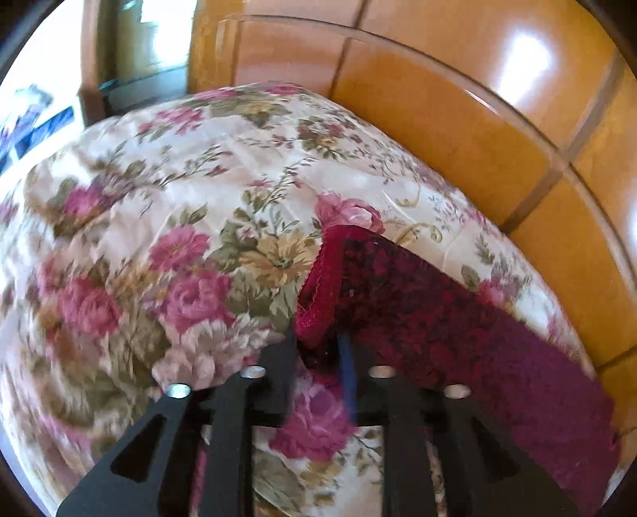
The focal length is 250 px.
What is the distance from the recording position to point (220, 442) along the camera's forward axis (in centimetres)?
4.5

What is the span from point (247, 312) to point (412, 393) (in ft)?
0.322

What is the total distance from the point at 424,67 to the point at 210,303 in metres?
0.407

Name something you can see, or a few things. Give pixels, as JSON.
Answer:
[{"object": "sleeve cuff", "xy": [318, 286]}]

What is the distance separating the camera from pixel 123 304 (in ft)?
0.355

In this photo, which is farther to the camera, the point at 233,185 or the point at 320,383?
the point at 233,185

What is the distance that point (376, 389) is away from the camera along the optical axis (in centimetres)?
6.9

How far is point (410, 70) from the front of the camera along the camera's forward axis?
0.268 meters

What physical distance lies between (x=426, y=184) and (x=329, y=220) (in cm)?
13.9

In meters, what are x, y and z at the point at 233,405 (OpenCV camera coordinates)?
(-0.024, 0.040, 0.058)

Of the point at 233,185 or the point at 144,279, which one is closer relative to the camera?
the point at 144,279

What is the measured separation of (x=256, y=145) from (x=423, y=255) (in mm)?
176

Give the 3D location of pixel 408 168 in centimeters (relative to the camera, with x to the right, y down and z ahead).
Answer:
(10.3, -11.1, 25.1)

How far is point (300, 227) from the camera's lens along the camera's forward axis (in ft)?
0.563

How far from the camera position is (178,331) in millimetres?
114

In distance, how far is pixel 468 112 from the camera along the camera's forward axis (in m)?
0.252

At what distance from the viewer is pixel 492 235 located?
226 millimetres

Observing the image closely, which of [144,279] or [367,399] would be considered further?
[144,279]
